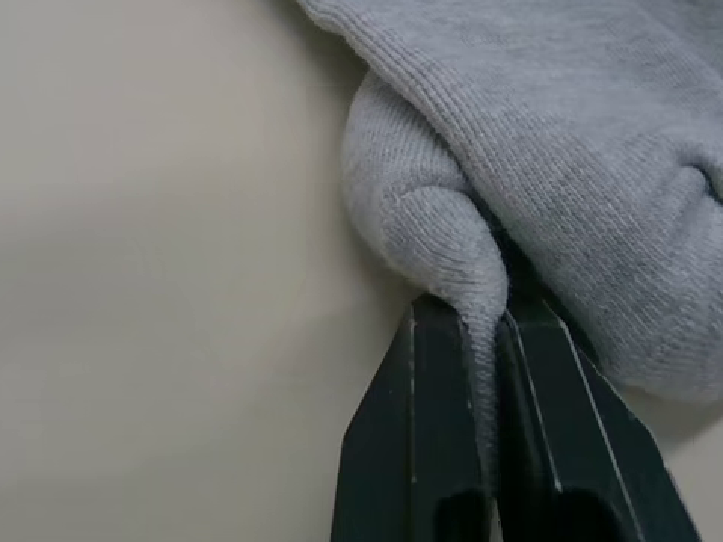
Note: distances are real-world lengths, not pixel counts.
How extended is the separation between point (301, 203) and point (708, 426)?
83 mm

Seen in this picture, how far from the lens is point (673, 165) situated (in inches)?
3.44

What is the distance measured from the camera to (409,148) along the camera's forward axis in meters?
0.093

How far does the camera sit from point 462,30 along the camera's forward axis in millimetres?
112

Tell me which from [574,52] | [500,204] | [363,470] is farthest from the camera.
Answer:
[574,52]

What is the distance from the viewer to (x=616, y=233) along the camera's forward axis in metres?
0.079

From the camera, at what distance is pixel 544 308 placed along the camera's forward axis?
0.243ft

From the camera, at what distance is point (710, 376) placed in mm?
84

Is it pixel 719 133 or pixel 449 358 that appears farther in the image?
pixel 719 133

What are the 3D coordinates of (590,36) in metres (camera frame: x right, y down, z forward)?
(0.050, -0.051, 0.123)

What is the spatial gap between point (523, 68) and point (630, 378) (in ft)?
0.191

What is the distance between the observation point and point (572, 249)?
82 millimetres

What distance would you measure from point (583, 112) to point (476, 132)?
2.0 centimetres

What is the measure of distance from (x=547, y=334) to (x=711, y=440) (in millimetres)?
49

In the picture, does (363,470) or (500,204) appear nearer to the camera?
(363,470)

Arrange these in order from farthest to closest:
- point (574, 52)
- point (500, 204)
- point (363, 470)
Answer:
point (574, 52) → point (500, 204) → point (363, 470)

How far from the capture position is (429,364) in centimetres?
6.8

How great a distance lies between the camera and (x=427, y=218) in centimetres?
8.4

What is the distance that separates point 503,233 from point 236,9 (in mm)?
95

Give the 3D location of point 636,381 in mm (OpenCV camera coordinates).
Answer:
(40, 16, 85)

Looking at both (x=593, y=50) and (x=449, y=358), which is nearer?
(x=449, y=358)

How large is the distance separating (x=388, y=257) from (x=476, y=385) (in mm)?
27

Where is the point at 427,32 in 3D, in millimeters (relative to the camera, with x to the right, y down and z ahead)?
(12, -44, 107)
